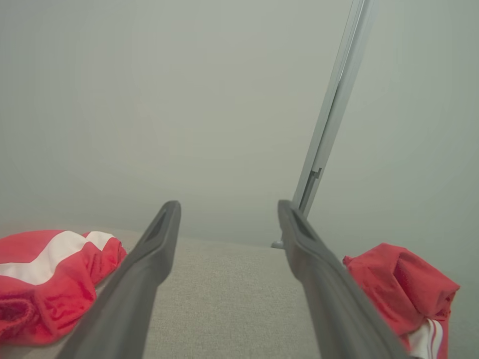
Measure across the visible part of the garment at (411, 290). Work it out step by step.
Actual span ≈ 13.2 cm
Endpoints: (378, 245), (447, 337)
Span in pixels = sqrt((447 - 378)^2 + (337 - 245)^2) = 115 px
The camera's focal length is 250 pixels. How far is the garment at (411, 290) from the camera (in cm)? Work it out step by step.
Distance from the camera = focal length * actual span / span in pixels = 250 * 13.2 / 115 = 28.7 cm
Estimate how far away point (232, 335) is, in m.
0.269
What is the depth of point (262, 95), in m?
0.651
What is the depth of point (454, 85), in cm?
70.3
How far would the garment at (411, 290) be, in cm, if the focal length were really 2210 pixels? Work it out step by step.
Distance from the camera = focal length * actual span / span in pixels = 2210 * 13.2 / 115 = 253.7 cm
